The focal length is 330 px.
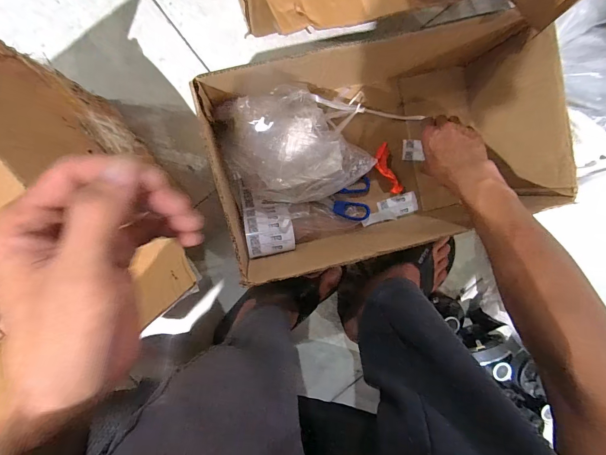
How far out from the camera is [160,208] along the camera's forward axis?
17.3 cm

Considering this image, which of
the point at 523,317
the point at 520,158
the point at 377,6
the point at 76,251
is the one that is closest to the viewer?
the point at 76,251

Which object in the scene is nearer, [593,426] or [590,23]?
[593,426]

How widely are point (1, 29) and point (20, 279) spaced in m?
0.540

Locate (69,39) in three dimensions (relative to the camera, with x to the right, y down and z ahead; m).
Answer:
(-0.332, -0.267, 0.474)

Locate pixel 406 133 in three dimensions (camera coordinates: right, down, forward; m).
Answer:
(0.166, -0.150, 0.531)

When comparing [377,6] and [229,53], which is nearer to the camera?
[377,6]

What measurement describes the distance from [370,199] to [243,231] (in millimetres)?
213

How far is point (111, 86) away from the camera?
0.497m

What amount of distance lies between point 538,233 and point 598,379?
0.131 metres

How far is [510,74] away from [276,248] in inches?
15.42

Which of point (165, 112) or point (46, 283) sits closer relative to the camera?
point (46, 283)

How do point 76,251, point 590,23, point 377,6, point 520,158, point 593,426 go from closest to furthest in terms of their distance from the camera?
point 76,251 → point 593,426 → point 377,6 → point 520,158 → point 590,23

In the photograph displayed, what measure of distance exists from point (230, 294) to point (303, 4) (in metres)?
0.409

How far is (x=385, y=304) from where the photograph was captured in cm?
39.4

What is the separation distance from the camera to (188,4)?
489mm

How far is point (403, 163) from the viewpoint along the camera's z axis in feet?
1.771

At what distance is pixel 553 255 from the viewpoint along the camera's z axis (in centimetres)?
28.7

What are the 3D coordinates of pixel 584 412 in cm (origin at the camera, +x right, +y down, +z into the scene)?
(18.8, 12.4, 22.1)

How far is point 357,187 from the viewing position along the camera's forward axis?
53.3 cm

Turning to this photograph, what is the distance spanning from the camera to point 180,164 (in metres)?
0.509

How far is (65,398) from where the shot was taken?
152 millimetres

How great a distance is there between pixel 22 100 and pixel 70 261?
11.24 inches
